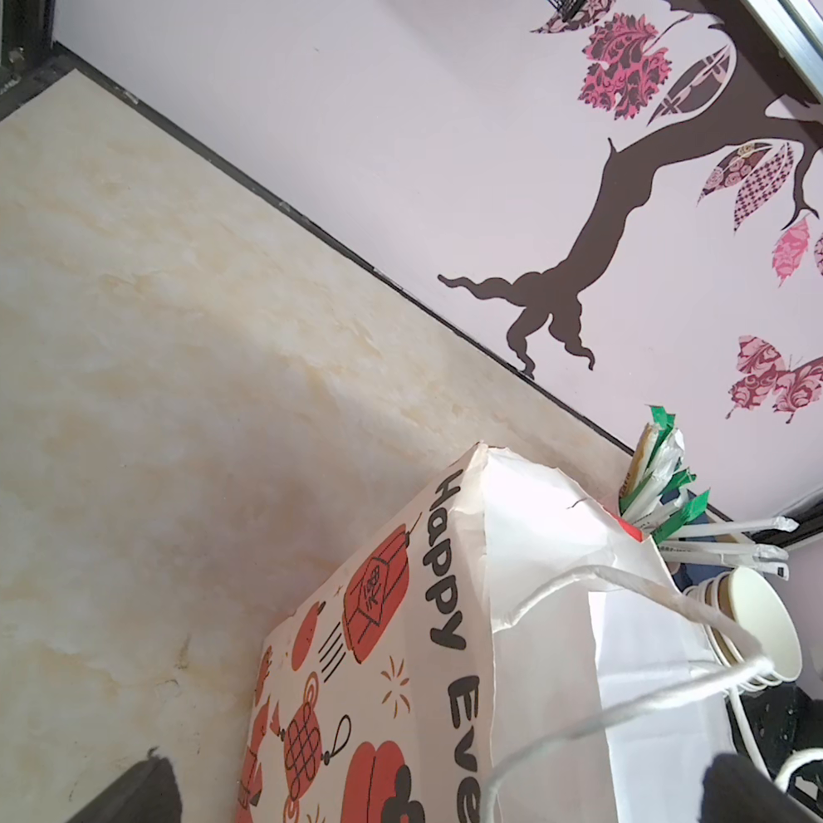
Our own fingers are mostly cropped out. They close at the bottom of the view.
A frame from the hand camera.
Euclidean distance to the bag at (389,777) from fingertips (millimeters):
123
